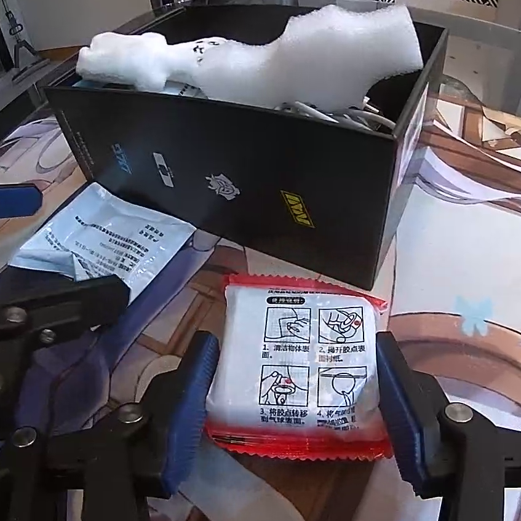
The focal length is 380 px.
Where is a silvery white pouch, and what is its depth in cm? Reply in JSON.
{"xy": [99, 235], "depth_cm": 17.3}
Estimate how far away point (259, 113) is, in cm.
10.9
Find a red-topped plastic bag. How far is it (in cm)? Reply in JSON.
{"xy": [294, 390], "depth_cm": 10.1}
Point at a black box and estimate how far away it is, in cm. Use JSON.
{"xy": [301, 190], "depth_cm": 12.7}
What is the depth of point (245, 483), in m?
0.11
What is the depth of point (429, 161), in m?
0.20
